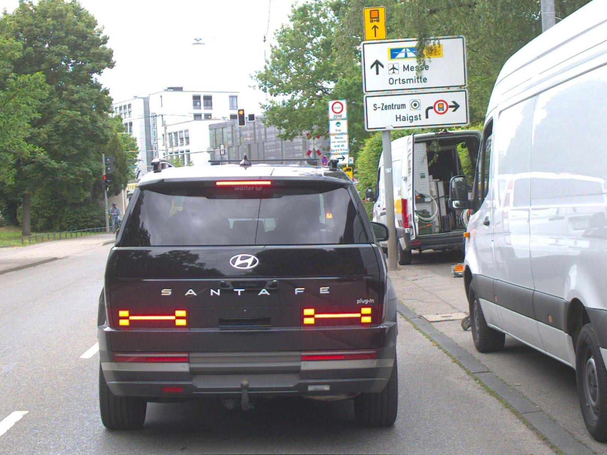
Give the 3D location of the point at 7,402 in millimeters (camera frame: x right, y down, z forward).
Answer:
(-2217, 1296, 9695)

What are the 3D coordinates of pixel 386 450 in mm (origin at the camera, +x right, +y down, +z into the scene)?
(492, 1306, 7673)

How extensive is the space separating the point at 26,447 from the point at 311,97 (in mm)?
56593

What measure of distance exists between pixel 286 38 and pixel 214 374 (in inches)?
2383

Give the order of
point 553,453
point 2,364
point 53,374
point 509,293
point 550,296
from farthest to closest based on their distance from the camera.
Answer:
point 2,364
point 53,374
point 509,293
point 550,296
point 553,453

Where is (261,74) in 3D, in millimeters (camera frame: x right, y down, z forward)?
(-2080, -7545, 64477)

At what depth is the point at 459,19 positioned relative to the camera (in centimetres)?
2756

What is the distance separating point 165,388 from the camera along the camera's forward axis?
742 centimetres

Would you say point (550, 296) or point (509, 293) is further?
point (509, 293)

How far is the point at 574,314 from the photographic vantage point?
8114 mm

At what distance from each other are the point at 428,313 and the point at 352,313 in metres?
9.05

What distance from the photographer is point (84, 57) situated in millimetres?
61269

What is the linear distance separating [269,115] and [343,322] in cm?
6336

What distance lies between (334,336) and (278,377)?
15.6 inches

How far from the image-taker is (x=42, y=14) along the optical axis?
201 ft

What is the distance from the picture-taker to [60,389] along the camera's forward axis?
10366 mm

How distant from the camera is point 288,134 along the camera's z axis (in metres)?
68.2

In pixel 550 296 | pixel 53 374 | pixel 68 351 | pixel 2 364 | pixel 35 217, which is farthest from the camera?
pixel 35 217

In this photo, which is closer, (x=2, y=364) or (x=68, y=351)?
(x=2, y=364)

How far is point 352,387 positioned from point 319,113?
56.6 metres

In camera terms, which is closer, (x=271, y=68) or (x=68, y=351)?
(x=68, y=351)

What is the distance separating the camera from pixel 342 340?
7.43 metres

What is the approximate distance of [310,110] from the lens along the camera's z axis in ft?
208
